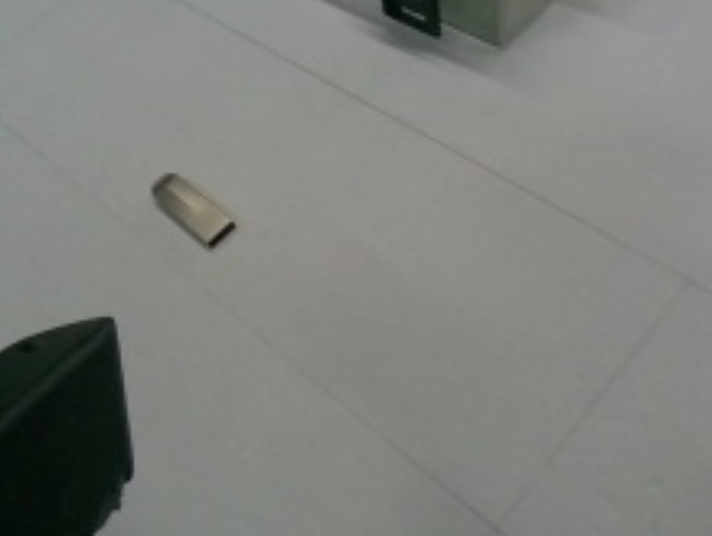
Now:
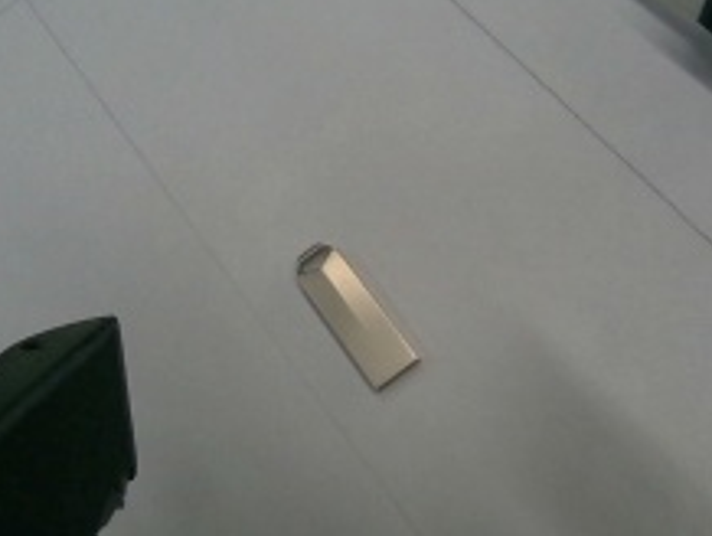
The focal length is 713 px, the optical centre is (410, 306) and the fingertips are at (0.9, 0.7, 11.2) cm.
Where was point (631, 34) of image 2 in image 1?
[353, 32]
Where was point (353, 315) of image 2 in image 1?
[189, 207]
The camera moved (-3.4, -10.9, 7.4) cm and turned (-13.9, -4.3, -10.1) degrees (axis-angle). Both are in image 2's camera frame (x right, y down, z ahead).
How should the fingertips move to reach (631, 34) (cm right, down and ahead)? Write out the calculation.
In image 1: (353, 32)
Lens distortion: small
Without the rotation = (353, 32) rotated by (13.9, 4.3, 10.1) degrees = (475, -193)
Parallax in y = -193 - 34 = -227 px
Pixels from centre = -193 - 306 = -499 px
Depth = (focal length * move down - pixels from centre * move ahead) / parallax = (713 * (-10.9) - (-499) * 7.4) / (-227) = (-7771.7 - (-3692.6)) / (-227) = -4079.1 / (-227) = 18.0 cm
Right of the camera = (x - centre x) * depth / focal length = (631 - 410) * 18.0 / 713 = 5.6 cm
Down from the camera = (y - centre y) * depth / focal length = (34 - 306) * 18.0 / 713 = -6.9 cm
Offset = (right, down, depth) - fingertips = (5.6, -6.9, 18.0) - (0.9, 0.7, 11.2) = (4.7, -7.6, 6.8) cm
Is that point where the fingertips would close? no
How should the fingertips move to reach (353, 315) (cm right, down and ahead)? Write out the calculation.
In image 1: (189, 207)
Lens distortion: small
Without the rotation = (189, 207) rotated by (13.9, 4.3, 10.1) degrees = (270, -10)
Parallax in y = -10 - 315 = -325 px
Pixels from centre = -10 - 306 = -316 px
Depth = (focal length * move down - pixels from centre * move ahead) / parallax = (713 * (-10.9) - (-316) * 7.4) / (-325) = (-7771.7 - (-2338.4)) / (-325) = -5433.3 / (-325) = 16.7 cm
Right of the camera = (x - centre x) * depth / focal length = (353 - 410) * 16.7 / 713 = -1.3 cm
Down from the camera = (y - centre y) * depth / focal length = (315 - 306) * 16.7 / 713 = 0.2 cm
Offset = (right, down, depth) - fingertips = (-1.3, 0.2, 16.7) - (0.9, 0.7, 11.2) = (-2.2, -0.5, 5.5) cm
Is that point where the fingertips would close? no
